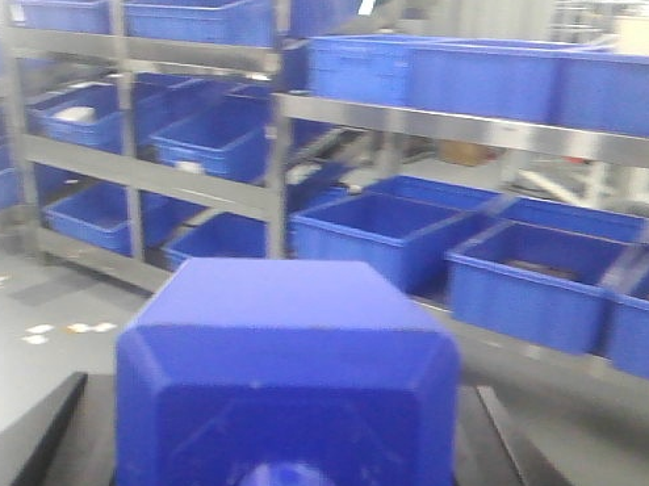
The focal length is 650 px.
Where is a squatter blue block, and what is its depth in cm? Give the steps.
Position in the image: (284, 367)
Edge pixels: (116, 439), (452, 448)
Size in the image = sqrt((452 - 116)^2 + (448 - 439)^2) = 336 px
True size ≈ 4.3 cm
Distance = focal length * true size / size in the image = 650 * 4.3 / 336 = 8.3 cm
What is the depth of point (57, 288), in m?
2.551
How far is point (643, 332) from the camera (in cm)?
139.2
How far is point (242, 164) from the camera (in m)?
2.053
